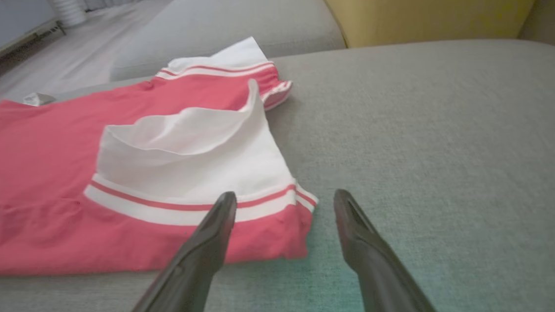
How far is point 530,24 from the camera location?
0.434 metres

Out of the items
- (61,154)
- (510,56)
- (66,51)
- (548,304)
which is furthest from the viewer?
(66,51)

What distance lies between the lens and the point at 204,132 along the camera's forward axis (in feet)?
0.558

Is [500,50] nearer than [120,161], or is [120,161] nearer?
[120,161]

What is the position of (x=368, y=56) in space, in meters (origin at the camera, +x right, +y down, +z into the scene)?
(0.116, -0.127, 0.321)

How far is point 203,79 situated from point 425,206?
0.257 m

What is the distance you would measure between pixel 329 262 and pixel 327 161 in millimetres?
78

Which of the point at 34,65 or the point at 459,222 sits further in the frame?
the point at 34,65

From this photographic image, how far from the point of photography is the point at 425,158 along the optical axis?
0.177m

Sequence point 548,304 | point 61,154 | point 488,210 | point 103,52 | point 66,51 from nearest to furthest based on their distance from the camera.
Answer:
point 548,304, point 488,210, point 61,154, point 103,52, point 66,51

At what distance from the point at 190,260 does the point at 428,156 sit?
0.586 ft

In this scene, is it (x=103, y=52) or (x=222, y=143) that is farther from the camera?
(x=103, y=52)

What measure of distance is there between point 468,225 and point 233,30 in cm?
56.2

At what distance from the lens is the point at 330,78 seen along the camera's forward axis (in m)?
0.283

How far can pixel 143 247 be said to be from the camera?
0.144 metres

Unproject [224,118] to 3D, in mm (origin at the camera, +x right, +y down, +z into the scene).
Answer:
(-36, -26, 171)

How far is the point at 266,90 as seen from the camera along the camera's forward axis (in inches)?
9.96

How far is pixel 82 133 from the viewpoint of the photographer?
26.1cm

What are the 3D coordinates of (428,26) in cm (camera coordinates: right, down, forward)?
(26.7, -23.0, 43.9)

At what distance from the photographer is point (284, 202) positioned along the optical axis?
0.132 m

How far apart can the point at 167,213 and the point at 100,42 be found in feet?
8.314

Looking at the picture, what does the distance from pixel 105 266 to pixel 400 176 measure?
203mm

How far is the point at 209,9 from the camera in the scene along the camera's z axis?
65.8 cm
